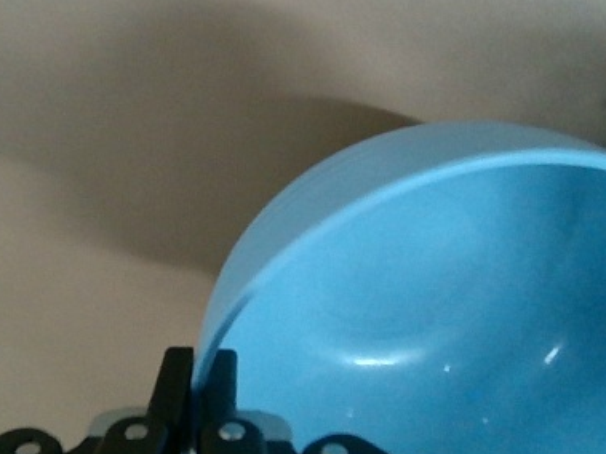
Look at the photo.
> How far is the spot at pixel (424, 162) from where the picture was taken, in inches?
Somewhere near 4.6 inches.
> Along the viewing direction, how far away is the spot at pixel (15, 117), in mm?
It's about 263 millimetres away.
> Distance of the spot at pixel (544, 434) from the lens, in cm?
Around 19.1 centimetres.
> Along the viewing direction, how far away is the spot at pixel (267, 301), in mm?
Maybe 184 millimetres.
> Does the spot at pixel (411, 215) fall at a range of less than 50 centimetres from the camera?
Yes
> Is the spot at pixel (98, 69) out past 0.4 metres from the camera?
No
